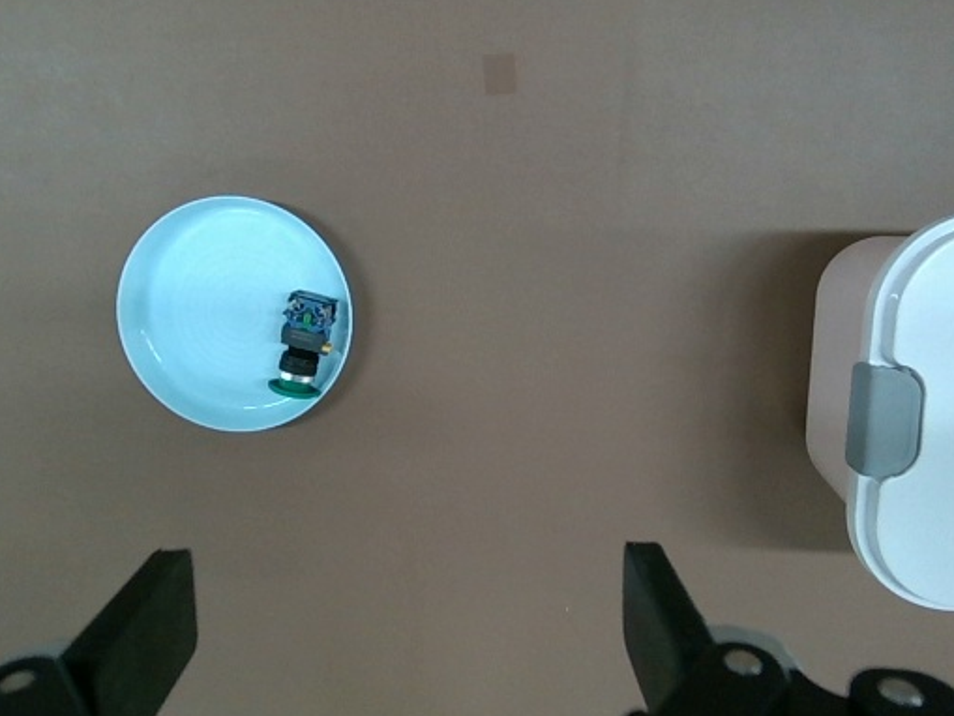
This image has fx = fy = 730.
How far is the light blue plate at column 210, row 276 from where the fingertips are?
0.450 meters.
